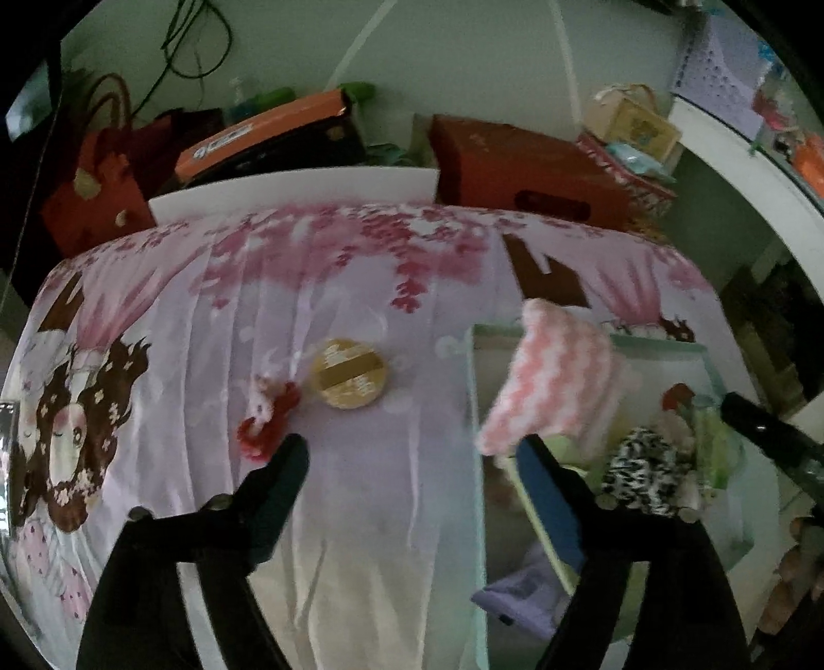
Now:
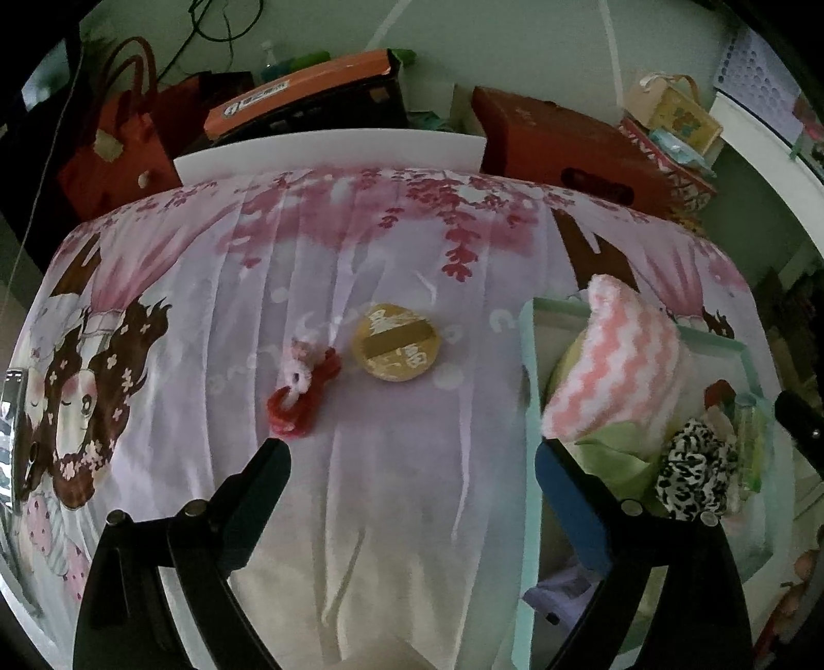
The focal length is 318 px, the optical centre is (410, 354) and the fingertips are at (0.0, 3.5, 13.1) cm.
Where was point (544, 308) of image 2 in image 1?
[484, 334]
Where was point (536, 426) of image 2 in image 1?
[475, 443]
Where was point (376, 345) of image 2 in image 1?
[330, 376]
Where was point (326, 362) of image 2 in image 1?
[286, 393]
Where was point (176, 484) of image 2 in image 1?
[162, 506]
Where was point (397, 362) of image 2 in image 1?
[349, 392]
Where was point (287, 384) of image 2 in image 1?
[253, 415]
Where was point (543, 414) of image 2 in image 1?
[479, 432]
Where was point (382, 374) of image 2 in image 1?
[335, 403]
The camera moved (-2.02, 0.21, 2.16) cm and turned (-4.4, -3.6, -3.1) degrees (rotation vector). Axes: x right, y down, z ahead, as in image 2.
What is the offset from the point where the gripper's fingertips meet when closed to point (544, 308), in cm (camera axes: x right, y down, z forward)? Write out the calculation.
Same point in image 1: (484, 334)
Lens distortion: too large to triangulate
Depth ≈ 20.1 cm
Right of the camera ≈ 9.1 cm
Down from the camera ≈ -3.1 cm
From the fingertips = (right, down, depth) - fingertips = (9.1, -3.1, 20.1) - (0.0, 3.5, 13.1) = (9.1, -6.6, 7.0) cm
Would the fingertips close on that exact spot? no
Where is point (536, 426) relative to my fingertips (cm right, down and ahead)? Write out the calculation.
Same point in image 1: (475, 443)
Lens distortion: too large to triangulate
Depth ≈ 16.1 cm
Right of the camera ≈ 6.9 cm
Down from the camera ≈ 3.9 cm
From the fingertips = (right, down, depth) - fingertips = (6.9, 3.9, 16.1) - (0.0, 3.5, 13.1) = (6.9, 0.4, 3.0) cm
Would the fingertips close on that exact spot? no
